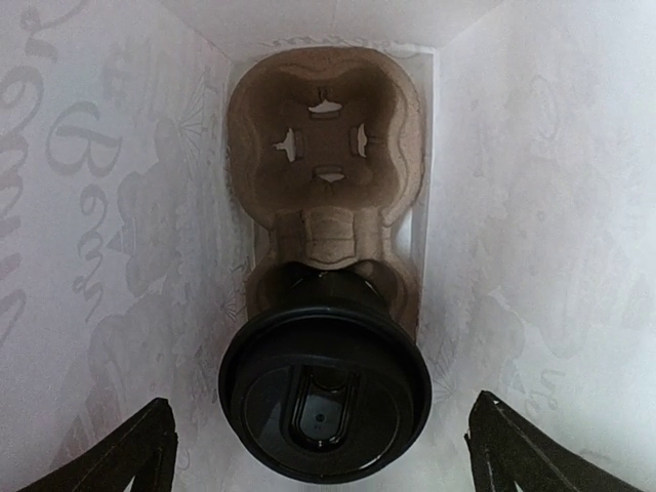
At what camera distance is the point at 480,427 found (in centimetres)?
8.7

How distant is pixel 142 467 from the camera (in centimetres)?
7.6

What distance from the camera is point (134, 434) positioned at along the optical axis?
0.071m

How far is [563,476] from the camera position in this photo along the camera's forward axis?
4.9cm

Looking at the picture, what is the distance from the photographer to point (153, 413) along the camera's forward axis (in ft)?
0.268

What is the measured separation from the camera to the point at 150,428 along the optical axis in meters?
0.078

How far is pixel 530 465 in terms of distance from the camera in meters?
0.059

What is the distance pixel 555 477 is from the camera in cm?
5.0

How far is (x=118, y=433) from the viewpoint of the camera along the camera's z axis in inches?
2.72
